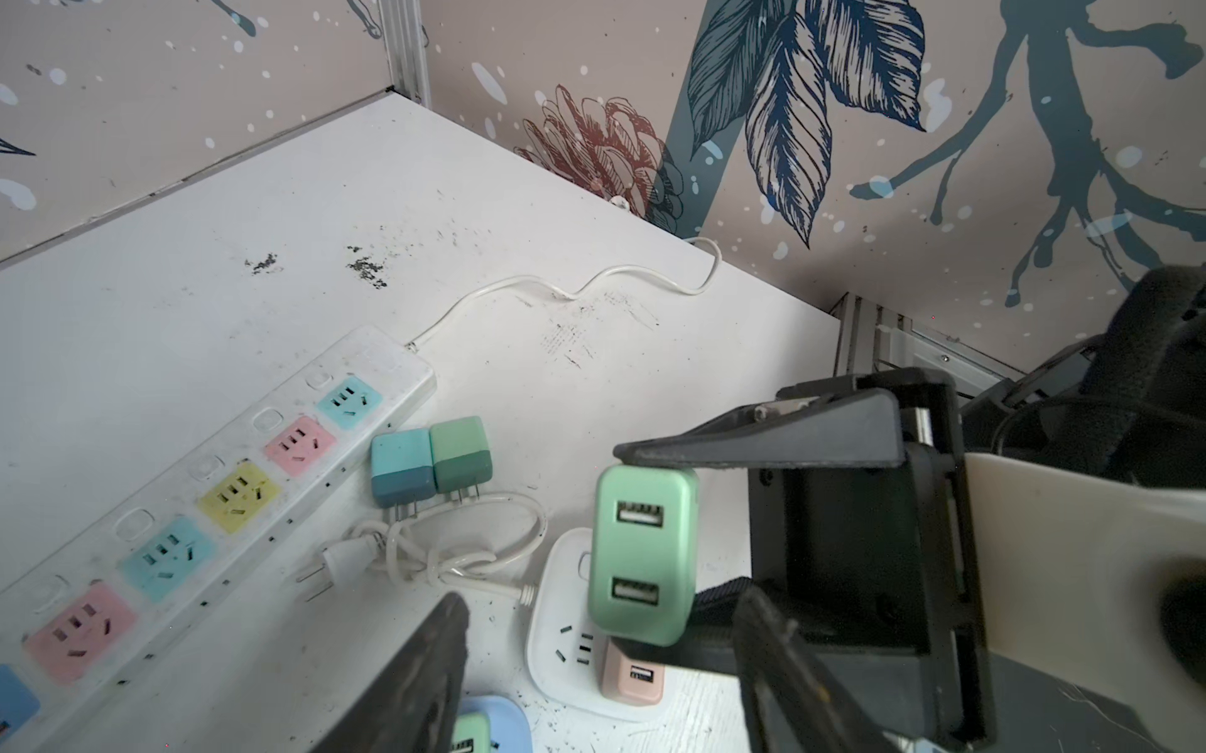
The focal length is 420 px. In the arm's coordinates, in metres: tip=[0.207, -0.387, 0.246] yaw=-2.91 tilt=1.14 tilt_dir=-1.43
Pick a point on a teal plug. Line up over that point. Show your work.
Teal plug: at (647, 508)
Spot straight below the gripper: (532, 684)
Offset right in the picture ~ 0.014 m
Offset up in the picture ~ 0.023 m
Picture right, in the arm's axes = (cos(yaw), sin(yaw)) = (cos(-2.91), sin(-2.91)) = (-0.973, -0.230)
Picture up, in the arm's axes = (-sin(yaw), cos(yaw)) = (0.230, -0.973)
Move = offset right * picture right + offset up * picture up = 0.014 * (-0.973, -0.230) + 0.023 * (0.230, -0.973) = (-0.008, -0.026) m
Target = tip + move = (0.207, -0.387) + (-0.008, -0.026) = (0.199, -0.413) m
Distance to move = sqrt((-0.008)**2 + (-0.026)**2) = 0.027 m
Lined up to begin with (within 0.02 m)? 0.027 >= 0.02, so no
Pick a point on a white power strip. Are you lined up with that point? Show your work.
White power strip: at (115, 597)
Spot straight below the gripper: (532, 684)
Offset right in the picture ~ -0.232 m
Offset up in the picture ~ 0.036 m
Picture right, in the arm's axes = (cos(yaw), sin(yaw)) = (cos(-2.91), sin(-2.91)) = (-0.973, -0.230)
Picture up, in the arm's axes = (-sin(yaw), cos(yaw)) = (0.230, -0.973)
Move = offset right * picture right + offset up * picture up = -0.232 * (-0.973, -0.230) + 0.036 * (0.230, -0.973) = (0.234, 0.018) m
Target = tip + move = (0.207, -0.387) + (0.234, 0.018) = (0.441, -0.369) m
Distance to move = sqrt(0.234**2 + 0.018**2) = 0.235 m
Lined up (within 0.02 m)? 0.235 >= 0.02, so no
